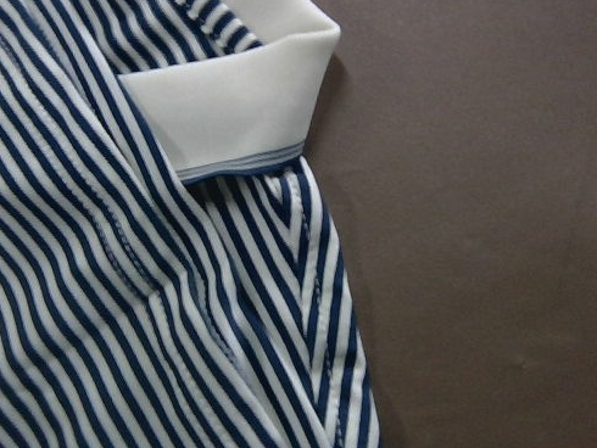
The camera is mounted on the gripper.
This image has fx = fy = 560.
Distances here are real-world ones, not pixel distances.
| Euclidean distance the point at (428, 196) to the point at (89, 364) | 11.4 centimetres |
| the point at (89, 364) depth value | 17.2 centimetres |
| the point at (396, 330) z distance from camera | 16.3 centimetres |
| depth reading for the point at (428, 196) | 16.5 centimetres |
